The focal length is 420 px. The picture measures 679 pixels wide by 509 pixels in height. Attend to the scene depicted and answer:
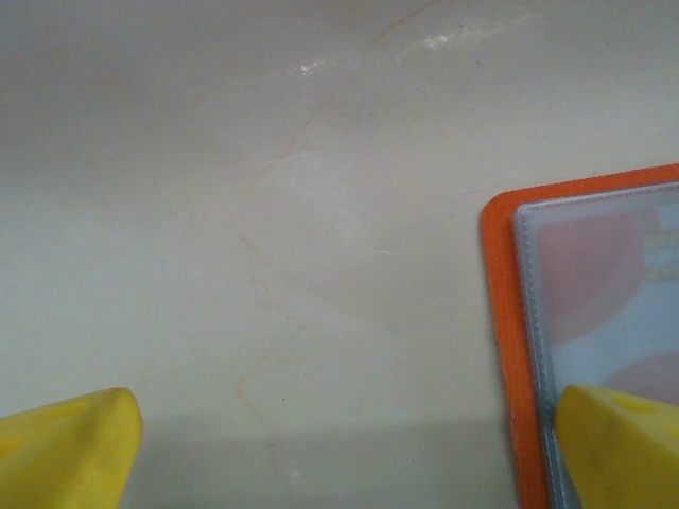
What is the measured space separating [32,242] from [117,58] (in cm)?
5.9

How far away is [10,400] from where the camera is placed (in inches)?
4.78

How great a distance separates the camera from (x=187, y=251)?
0.114 meters

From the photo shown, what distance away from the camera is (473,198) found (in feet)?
0.341

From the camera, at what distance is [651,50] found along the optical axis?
99 mm

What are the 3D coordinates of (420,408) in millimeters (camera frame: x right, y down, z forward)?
(20, 39, 105)

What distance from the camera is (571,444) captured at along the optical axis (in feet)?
0.292

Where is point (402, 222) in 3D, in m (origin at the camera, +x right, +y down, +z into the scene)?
(0.016, -0.008, 0.106)

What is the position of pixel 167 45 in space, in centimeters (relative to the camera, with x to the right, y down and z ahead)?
(-4.9, -5.9, 11.6)

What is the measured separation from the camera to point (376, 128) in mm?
107

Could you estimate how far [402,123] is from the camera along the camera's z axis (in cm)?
10.7

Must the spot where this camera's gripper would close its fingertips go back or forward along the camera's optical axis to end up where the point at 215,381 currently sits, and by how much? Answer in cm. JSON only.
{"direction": "forward", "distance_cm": 1.9}

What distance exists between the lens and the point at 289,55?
111 mm

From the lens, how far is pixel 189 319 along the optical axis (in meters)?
0.114

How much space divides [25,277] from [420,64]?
127mm

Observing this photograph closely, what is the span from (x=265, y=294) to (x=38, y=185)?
76 millimetres

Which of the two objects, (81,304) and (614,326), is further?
(81,304)

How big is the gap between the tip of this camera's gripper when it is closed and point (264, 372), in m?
0.028

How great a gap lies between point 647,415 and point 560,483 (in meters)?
0.035

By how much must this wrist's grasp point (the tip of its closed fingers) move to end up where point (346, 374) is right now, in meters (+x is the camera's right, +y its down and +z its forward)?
(0.000, -0.004, 0.014)

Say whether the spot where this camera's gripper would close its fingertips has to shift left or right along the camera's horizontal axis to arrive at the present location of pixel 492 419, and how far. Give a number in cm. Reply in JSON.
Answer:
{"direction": "right", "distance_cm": 3.6}

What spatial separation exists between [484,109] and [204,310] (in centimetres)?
9.0

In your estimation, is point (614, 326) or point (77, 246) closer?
point (614, 326)

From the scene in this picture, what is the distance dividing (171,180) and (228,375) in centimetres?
5.6
